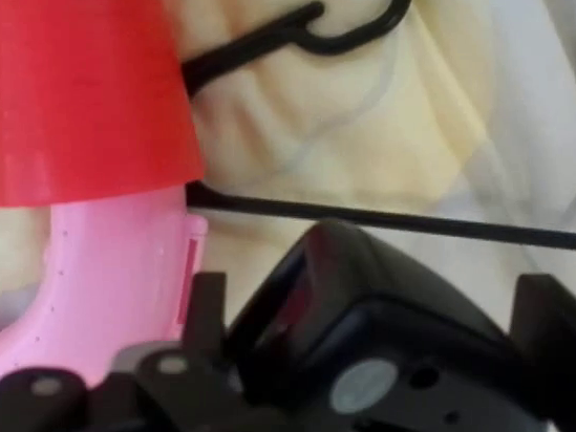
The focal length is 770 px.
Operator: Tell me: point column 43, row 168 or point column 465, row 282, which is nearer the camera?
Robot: Point column 43, row 168.
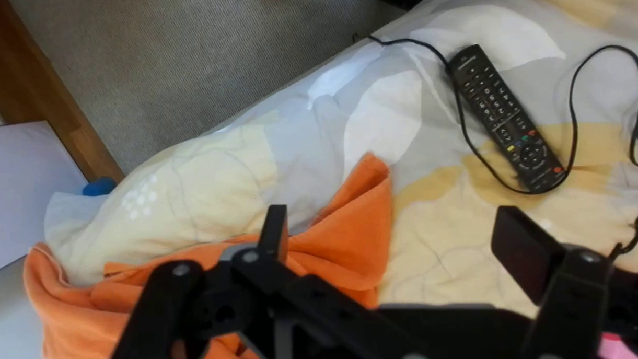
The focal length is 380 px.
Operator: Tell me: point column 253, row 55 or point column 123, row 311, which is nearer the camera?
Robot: Point column 123, row 311.
